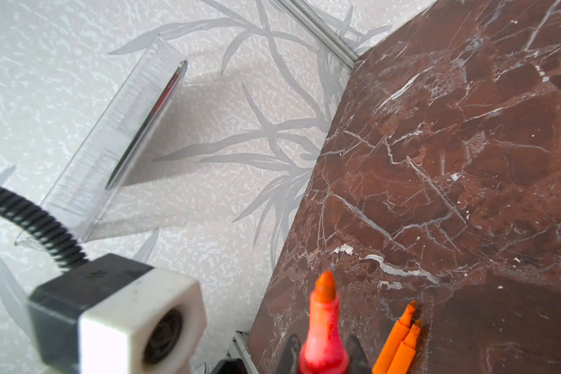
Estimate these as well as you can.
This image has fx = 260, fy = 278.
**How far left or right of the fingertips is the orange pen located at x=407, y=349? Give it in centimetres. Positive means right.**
8.9

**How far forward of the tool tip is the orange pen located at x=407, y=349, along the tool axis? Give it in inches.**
4.1

